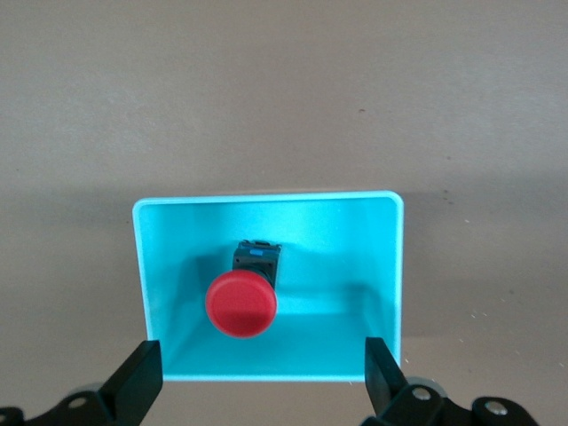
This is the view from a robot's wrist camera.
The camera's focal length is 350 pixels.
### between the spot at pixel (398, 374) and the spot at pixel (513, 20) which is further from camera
Looks like the spot at pixel (513, 20).

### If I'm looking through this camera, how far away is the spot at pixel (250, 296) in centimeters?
Around 18.4 cm.

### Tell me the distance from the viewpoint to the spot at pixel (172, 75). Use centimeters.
Looks like 23.9 cm.

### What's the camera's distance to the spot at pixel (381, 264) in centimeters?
I'd estimate 21.4 cm.

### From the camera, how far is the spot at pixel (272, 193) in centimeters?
Roughly 25.0 cm from the viewpoint.

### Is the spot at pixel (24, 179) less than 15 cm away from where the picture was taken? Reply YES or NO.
NO

